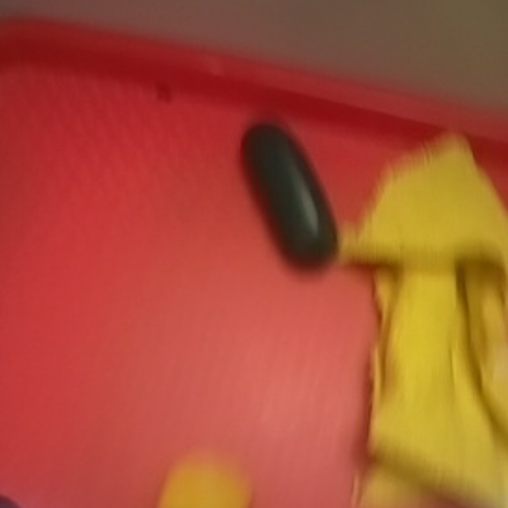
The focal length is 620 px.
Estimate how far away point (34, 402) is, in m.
0.24
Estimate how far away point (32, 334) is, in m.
0.26
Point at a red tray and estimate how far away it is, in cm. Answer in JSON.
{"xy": [47, 304], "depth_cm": 25.9}
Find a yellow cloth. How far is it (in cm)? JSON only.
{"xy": [456, 428], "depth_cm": 23.2}
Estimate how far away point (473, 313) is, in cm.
25.2
